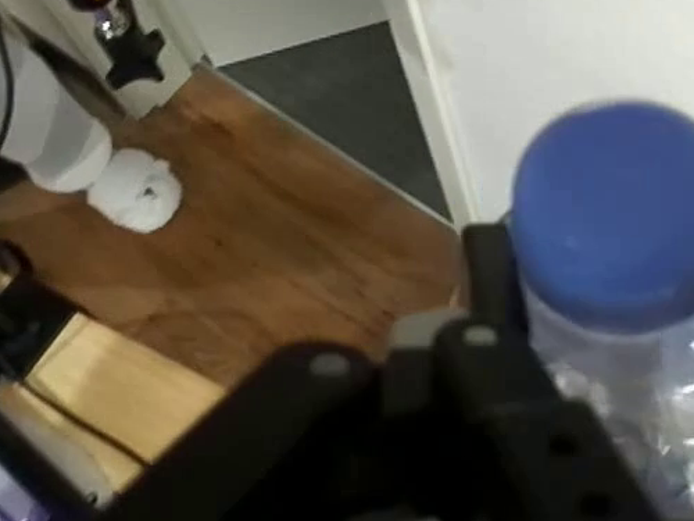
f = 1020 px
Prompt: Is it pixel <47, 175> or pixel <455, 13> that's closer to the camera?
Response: pixel <455, 13>

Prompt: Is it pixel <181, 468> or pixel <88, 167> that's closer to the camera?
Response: pixel <181, 468>

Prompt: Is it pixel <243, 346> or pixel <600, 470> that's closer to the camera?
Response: pixel <600, 470>

